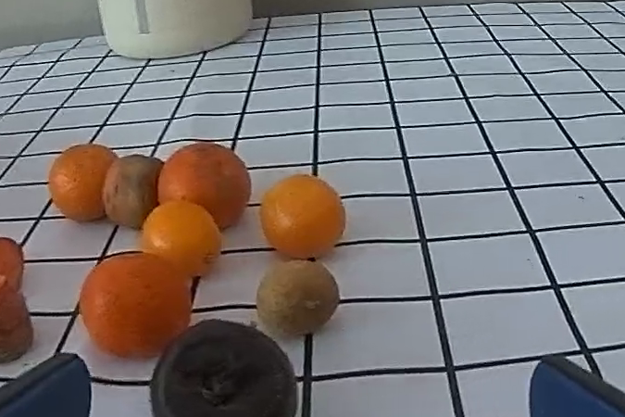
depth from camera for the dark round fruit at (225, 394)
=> The depth is 18.9 cm.
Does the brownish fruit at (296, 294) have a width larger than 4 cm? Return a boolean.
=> False
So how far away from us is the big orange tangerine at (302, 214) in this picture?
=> Looks like 27.4 cm.
